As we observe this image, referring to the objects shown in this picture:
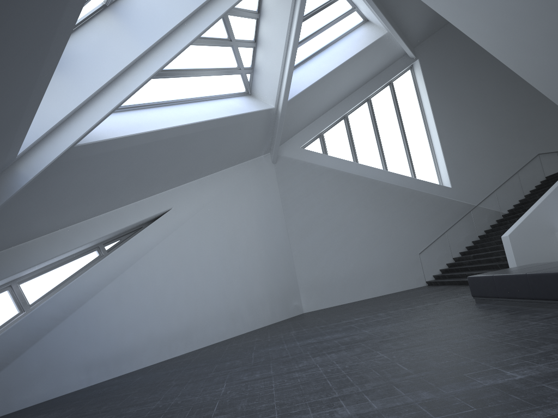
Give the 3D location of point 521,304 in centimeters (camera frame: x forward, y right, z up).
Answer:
(834, 419, -165)

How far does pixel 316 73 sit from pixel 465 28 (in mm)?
5546

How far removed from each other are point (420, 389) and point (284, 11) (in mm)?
12015

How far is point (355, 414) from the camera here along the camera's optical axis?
4.07 meters

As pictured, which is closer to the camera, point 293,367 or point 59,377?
point 293,367

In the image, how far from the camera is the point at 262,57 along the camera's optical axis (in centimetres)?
1531

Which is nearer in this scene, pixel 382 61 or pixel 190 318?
pixel 190 318

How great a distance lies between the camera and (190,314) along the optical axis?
12.1 metres

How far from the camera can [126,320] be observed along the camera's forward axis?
33.8 feet

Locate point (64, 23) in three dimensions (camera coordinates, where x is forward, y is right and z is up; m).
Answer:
(4.32, -1.92, 1.66)

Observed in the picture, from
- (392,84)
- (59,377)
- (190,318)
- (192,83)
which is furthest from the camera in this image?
(392,84)

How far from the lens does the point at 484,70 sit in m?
22.2

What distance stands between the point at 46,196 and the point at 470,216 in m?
16.7

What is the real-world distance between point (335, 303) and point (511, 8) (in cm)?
1086

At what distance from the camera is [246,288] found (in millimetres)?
14451

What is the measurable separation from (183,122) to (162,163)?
3.78ft

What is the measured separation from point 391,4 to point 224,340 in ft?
43.0

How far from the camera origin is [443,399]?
13.1 feet

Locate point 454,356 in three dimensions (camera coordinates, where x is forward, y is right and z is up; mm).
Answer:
(5526, 2010, -1686)

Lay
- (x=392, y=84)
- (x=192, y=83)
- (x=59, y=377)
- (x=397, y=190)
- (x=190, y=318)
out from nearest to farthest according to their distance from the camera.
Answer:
(x=59, y=377)
(x=190, y=318)
(x=192, y=83)
(x=397, y=190)
(x=392, y=84)

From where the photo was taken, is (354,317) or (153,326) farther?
(354,317)

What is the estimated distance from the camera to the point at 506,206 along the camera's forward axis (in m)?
21.0

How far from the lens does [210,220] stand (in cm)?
1374
